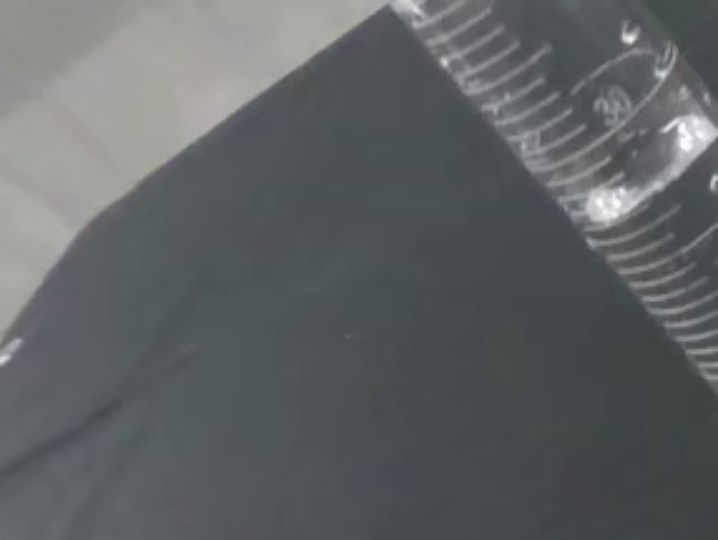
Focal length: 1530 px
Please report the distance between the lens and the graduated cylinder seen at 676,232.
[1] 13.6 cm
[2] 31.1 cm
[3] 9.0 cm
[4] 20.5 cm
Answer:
4
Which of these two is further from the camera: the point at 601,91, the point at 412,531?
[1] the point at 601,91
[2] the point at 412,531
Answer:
2
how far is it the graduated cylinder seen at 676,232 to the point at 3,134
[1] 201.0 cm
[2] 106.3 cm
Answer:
1
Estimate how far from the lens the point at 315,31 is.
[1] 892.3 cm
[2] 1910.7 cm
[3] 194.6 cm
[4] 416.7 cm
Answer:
3
